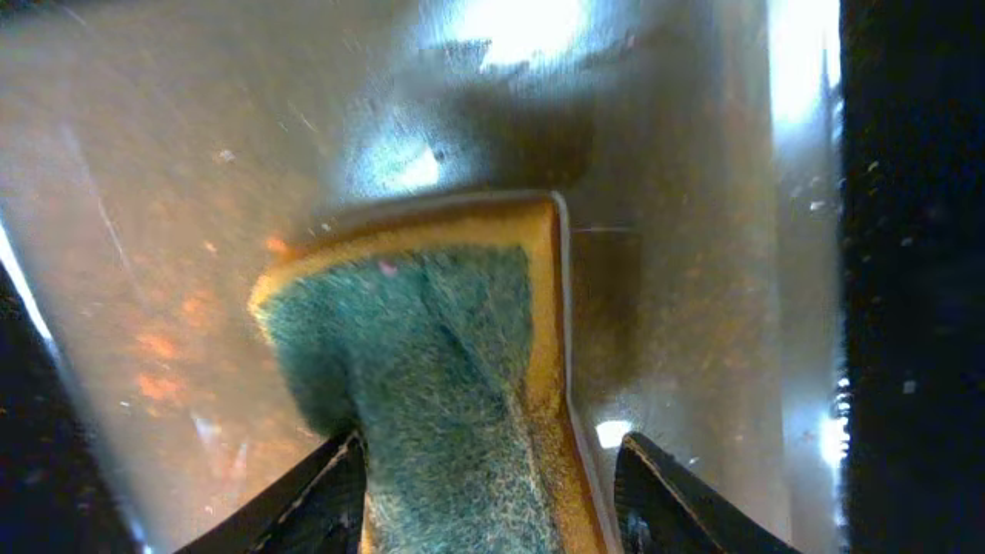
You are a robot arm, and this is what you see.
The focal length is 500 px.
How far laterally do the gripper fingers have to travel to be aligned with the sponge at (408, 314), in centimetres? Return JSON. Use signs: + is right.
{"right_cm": -1.4}

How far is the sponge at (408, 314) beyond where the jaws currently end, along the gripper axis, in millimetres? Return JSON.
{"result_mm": 8}

